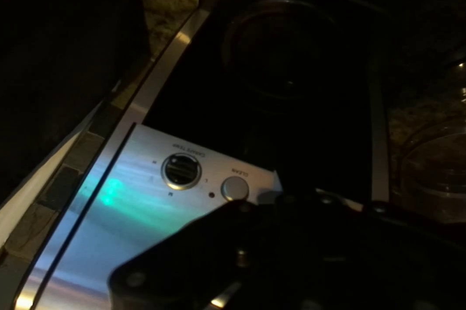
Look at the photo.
To fit around the round dark knob at (181, 170), the fingers should spread 0.02 metres.
